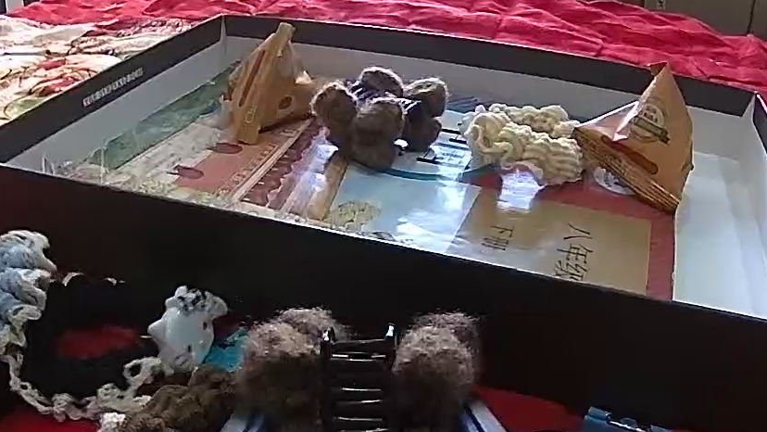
(1) Suppose you stand behind the camera facing the same way. Which shoulder, right or left, is the shallow black-rimmed box @ (x=751, y=346) farther from?
Solution: Left.
(2) With the gripper at the image centre, which of its sides is less likely to bump the shallow black-rimmed box @ (x=751, y=346), right or left?
Solution: Left.
